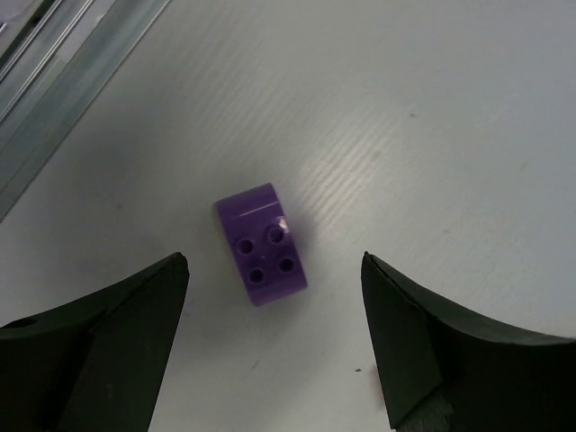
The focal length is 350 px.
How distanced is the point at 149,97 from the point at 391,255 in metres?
0.16

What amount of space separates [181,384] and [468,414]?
180mm

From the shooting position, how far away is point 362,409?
225mm

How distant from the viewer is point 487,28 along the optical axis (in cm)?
19.6

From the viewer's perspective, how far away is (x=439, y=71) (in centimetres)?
19.6

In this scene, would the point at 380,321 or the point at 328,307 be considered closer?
the point at 380,321

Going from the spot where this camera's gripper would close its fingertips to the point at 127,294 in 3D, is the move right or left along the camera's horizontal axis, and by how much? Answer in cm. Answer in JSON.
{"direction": "left", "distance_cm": 3.8}

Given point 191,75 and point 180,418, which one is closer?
point 191,75

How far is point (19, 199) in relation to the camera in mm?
179

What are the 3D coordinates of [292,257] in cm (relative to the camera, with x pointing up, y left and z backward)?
(-1.8, -0.2, -17.8)

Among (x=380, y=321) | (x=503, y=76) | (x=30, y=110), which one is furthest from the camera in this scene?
(x=503, y=76)

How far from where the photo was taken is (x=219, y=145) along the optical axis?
187mm

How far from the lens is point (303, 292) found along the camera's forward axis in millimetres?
206

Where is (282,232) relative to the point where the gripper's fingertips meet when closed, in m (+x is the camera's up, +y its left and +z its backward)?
(0.011, -0.003, -0.028)

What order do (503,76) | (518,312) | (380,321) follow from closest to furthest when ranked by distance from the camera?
1. (380,321)
2. (503,76)
3. (518,312)

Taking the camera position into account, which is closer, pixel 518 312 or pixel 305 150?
pixel 305 150

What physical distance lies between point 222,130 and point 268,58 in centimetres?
4.4

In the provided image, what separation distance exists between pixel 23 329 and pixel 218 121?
13.9cm

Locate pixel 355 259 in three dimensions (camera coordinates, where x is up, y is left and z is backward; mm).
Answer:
(-22, -40, -207)

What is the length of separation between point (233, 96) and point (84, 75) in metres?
0.07

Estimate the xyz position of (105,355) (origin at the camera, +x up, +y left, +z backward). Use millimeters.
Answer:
(-32, 43, -82)

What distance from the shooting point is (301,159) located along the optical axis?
194mm

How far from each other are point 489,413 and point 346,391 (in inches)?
6.98

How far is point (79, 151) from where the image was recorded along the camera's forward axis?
0.18 m

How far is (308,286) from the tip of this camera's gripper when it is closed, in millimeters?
63

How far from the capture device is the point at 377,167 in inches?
7.89

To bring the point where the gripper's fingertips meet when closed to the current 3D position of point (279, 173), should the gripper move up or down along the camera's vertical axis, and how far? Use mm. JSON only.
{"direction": "up", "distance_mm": 43}
